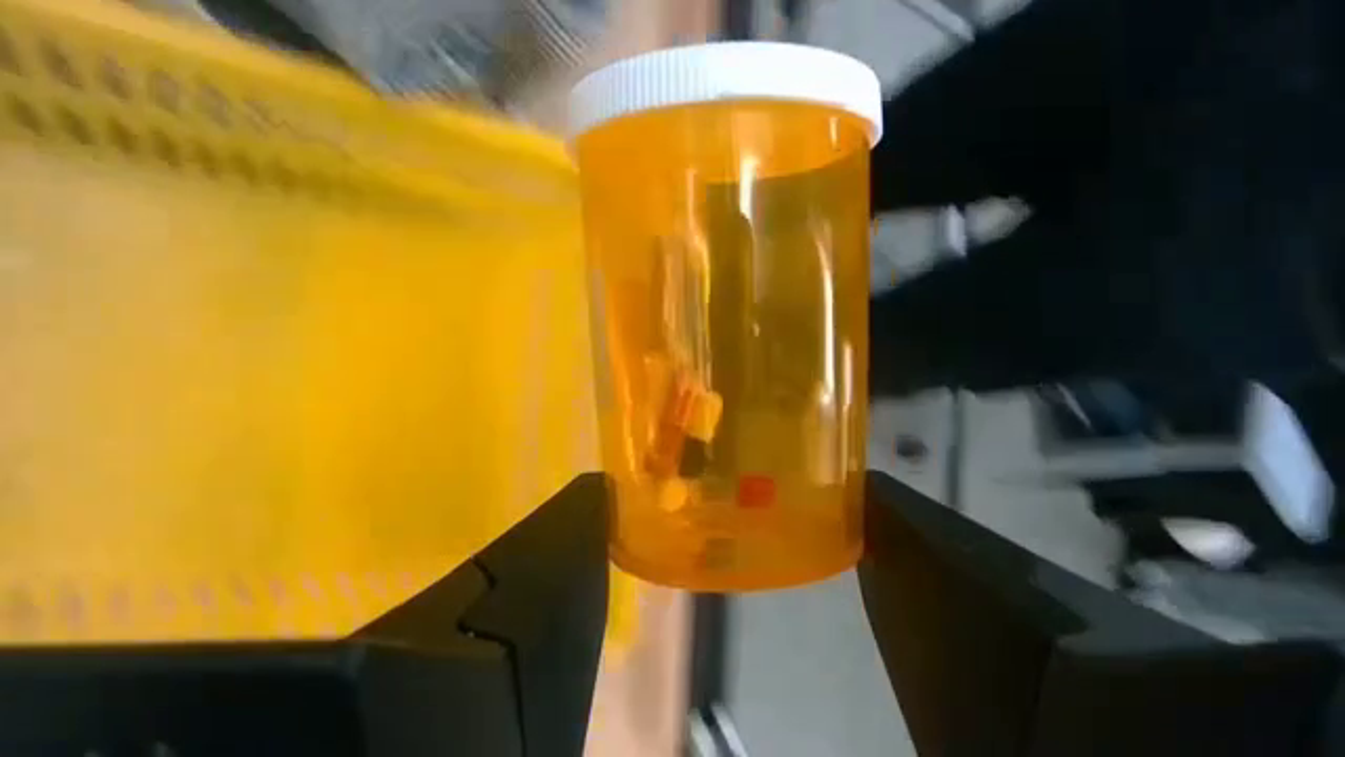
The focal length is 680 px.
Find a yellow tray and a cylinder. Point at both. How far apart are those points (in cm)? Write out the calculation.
Yellow tray: pixel (297, 396), depth: about 16.2 cm
Cylinder: pixel (726, 129), depth: about 8.1 cm
Difference in the image plane: about 10.2 cm
Depth difference = 16.2 - 8.1 = 8.1 cm
Total distance = sqrt(difference in the image plane^2 + depth difference^2) = sqrt(10.2^2 + 8.1^2) = 13.0 cm
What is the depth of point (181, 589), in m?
0.15
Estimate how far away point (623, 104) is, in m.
0.08
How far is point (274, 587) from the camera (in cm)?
15.9
